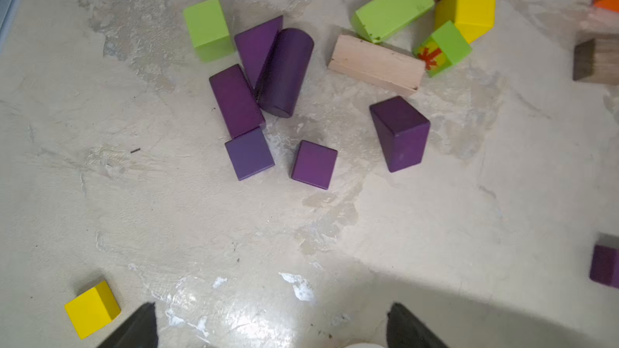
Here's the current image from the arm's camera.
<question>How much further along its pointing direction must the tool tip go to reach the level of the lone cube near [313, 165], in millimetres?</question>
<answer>114 mm.</answer>
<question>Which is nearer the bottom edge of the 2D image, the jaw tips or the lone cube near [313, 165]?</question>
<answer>The jaw tips.</answer>
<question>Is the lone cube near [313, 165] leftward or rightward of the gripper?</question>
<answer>Right.</answer>
